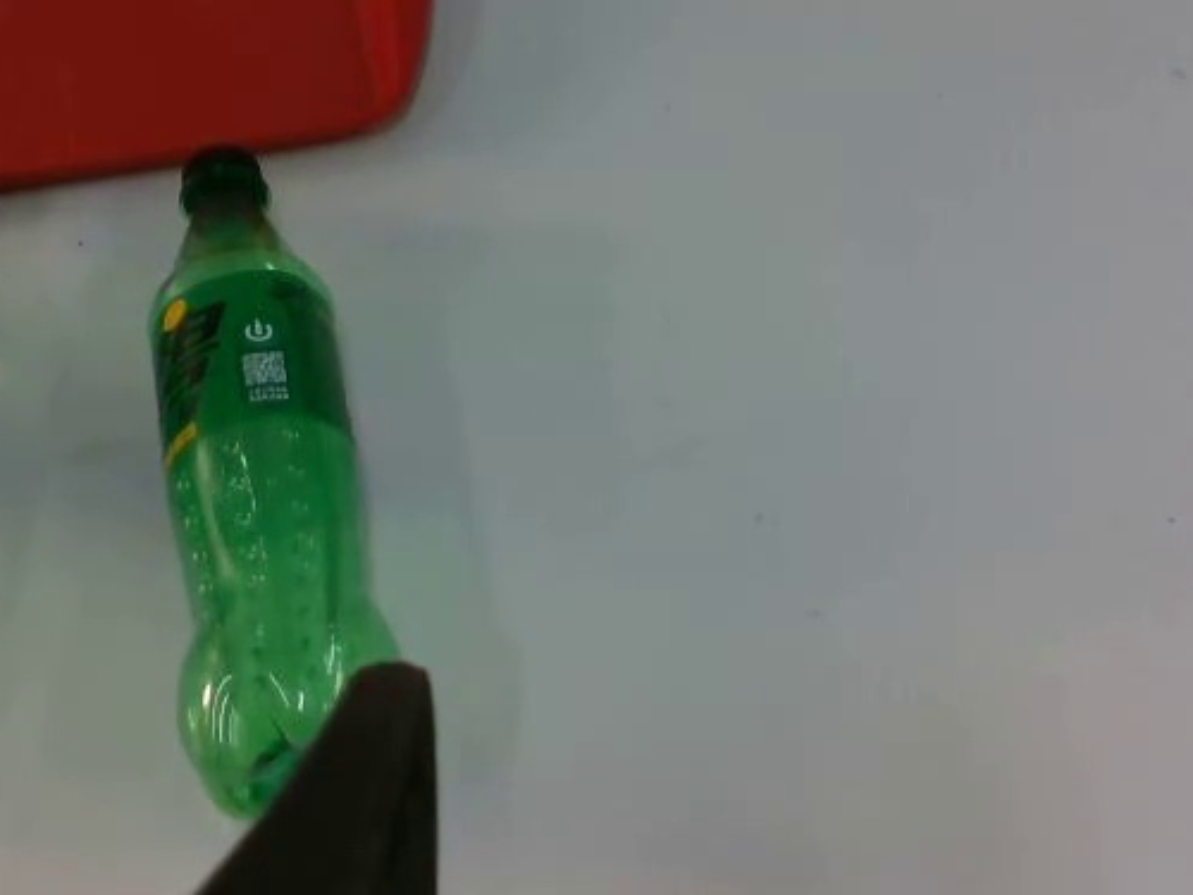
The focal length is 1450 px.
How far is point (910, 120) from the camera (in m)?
0.575
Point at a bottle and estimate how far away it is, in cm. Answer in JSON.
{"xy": [263, 483], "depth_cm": 40.9}
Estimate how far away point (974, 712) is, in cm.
41.7
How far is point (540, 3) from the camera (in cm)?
63.6
